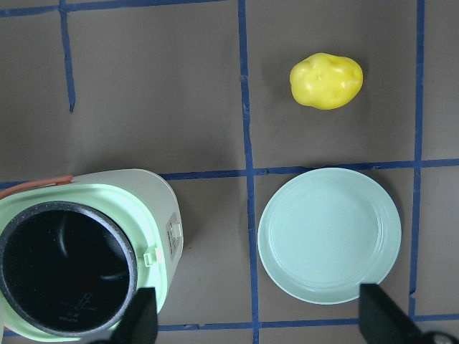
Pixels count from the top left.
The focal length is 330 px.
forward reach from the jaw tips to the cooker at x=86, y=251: 26.6 cm
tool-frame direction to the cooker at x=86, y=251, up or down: down
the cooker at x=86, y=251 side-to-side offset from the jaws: 20.1 cm to the left
